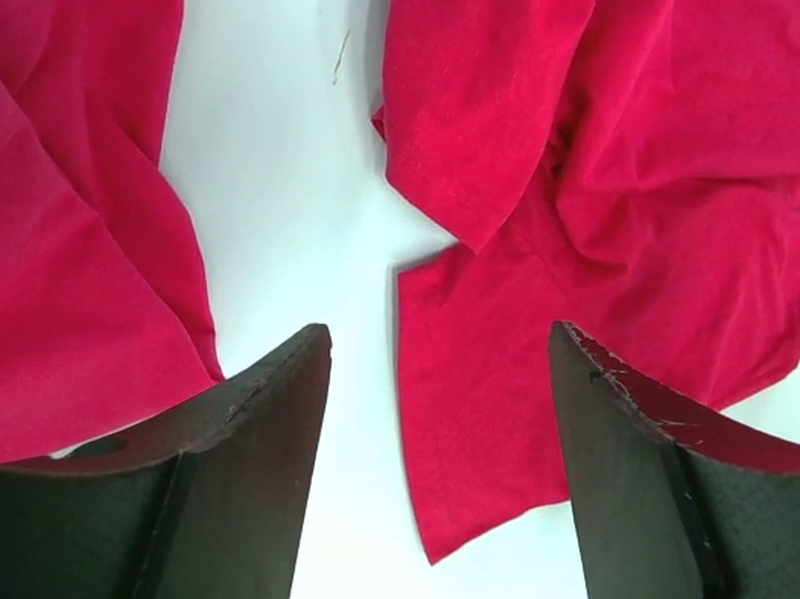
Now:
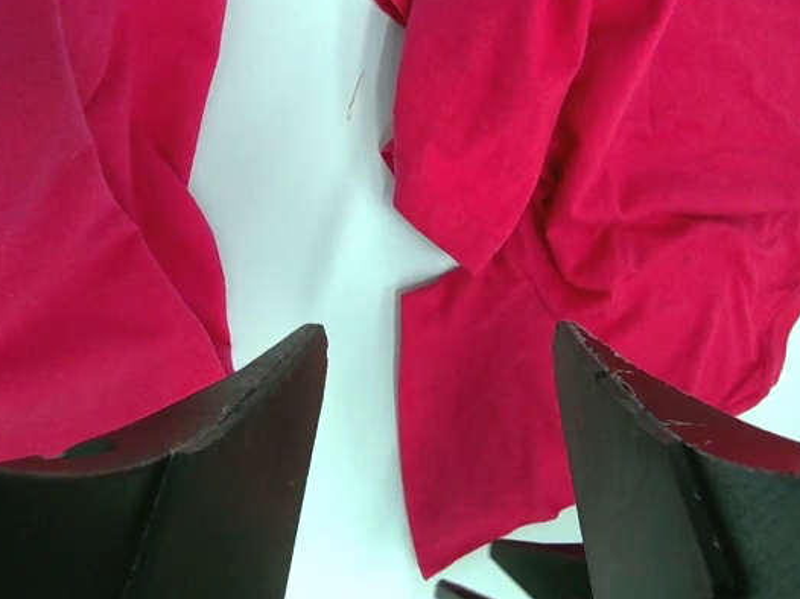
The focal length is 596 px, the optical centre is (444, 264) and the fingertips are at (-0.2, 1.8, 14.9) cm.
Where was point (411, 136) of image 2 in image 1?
[402, 101]
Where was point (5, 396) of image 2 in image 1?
out of view
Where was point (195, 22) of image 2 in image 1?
out of view
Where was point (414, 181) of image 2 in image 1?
[407, 152]
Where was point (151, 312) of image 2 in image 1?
[117, 305]
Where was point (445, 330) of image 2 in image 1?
[446, 310]
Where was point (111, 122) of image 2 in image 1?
[61, 96]
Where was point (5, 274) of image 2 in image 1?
out of view
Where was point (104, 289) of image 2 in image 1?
[61, 284]
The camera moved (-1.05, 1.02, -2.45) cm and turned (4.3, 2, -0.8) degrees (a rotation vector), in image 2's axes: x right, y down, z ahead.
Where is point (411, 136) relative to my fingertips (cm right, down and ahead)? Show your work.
Match in image 1: (402, 101)
Lens distortion: small
Corrected for the turn = (402, 101) rotated by (-4.3, -2, 0.8) degrees = (384, 147)
Shift in x = 384 − 411 = -27 px
Pixels from centre = 384 − 444 = -60 px
Depth = (focal length × move right − pixels from centre × move ahead) / shift = (596 × (-1.05) − (-60) × (-2.45)) / (-27) = (-625.8 − 147) / (-27) = -772.8 / (-27) = 28.6 cm
Right of the camera = (x − centre x) × depth / focal length = (411 − 444) × 28.6 / 596 = -1.6 cm
Down from the camera = (y − centre y) × depth / focal length = (136 − 264) × 28.6 / 596 = -6.1 cm
Offset = (right, down, depth) − fingertips = (-1.6, -6.1, 28.6) − (-0.2, 1.8, 14.9) = (-1.4, -7.9, 13.7) cm
Between the fingers? no
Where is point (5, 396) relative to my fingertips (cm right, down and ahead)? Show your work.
Match in image 1: out of view, so can't triangulate
Depth by eye ≈ 20.5 cm
Right of the camera ≈ -15.3 cm
Down from the camera ≈ 4.6 cm
Offset = (right, down, depth) − fingertips = (-15.3, 4.6, 20.5) − (-0.2, 1.8, 14.9) = (-15.1, 2.8, 5.6) cm
Between the fingers? no
